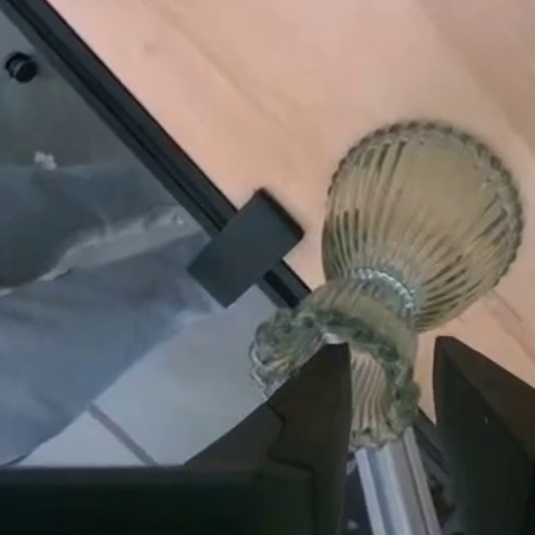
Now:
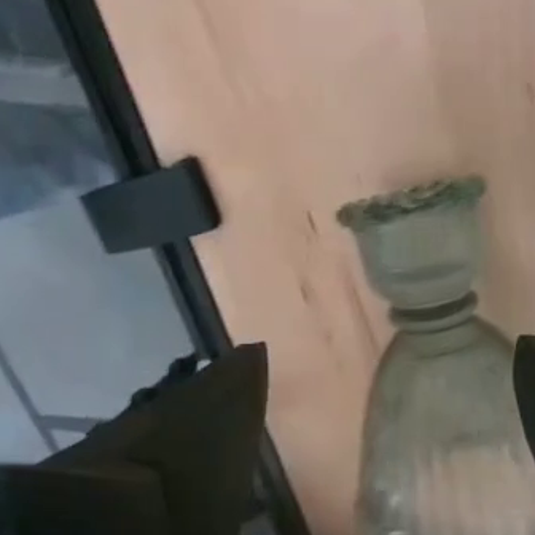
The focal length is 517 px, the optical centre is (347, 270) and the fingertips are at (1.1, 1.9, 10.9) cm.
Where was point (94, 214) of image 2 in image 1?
[201, 279]
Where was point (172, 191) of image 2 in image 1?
[257, 225]
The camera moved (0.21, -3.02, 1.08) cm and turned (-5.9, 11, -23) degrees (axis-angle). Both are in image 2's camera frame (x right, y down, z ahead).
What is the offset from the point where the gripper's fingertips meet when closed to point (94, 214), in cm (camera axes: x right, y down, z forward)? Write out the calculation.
Same point in image 1: (201, 279)
Lens distortion: small
Corrected for the turn = (201, 279) rotated by (5.9, -11, 23) degrees = (107, 142)
Parallax in y = 142 - 214 = -72 px
Pixels from centre = 142 - 270 = -128 px
Depth = (focal length × move down - pixels from centre × move ahead) / parallax = (517 × (-3.02) - (-128) × 1.08) / (-72) = (-1561.34 - (-138.24)) / (-72) = -1423.1 / (-72) = 19.8 cm
Right of the camera = (x - centre x) × depth / focal length = (94 - 347) × 19.8 / 517 = -9.7 cm
Down from the camera = (y - centre y) × depth / focal length = (214 - 270) × 19.8 / 517 = -2.1 cm
Offset = (right, down, depth) - fingertips = (-9.7, -2.1, 19.8) - (1.1, 1.9, 10.9) = (-10.8, -4.0, 8.9) cm
Is that point where the fingertips would close? no
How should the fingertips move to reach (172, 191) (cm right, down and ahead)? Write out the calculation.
Same point in image 1: (257, 225)
Lens distortion: small
Corrected for the turn = (257, 225) rotated by (5.9, -11, 23) degrees = (188, 114)
Parallax in y = 114 - 191 = -77 px
Pixels from centre = 114 - 270 = -156 px
Depth = (focal length × move down - pixels from centre × move ahead) / parallax = (517 × (-3.02) - (-156) × 1.08) / (-77) = (-1561.34 - (-168.48)) / (-77) = -1392.86 / (-77) = 18.1 cm
Right of the camera = (x - centre x) × depth / focal length = (172 - 347) × 18.1 / 517 = -6.1 cm
Down from the camera = (y - centre y) × depth / focal length = (191 - 270) × 18.1 / 517 = -2.8 cm
Offset = (right, down, depth) - fingertips = (-6.1, -2.8, 18.1) - (1.1, 1.9, 10.9) = (-7.2, -4.7, 7.2) cm
Is that point where the fingertips would close? no
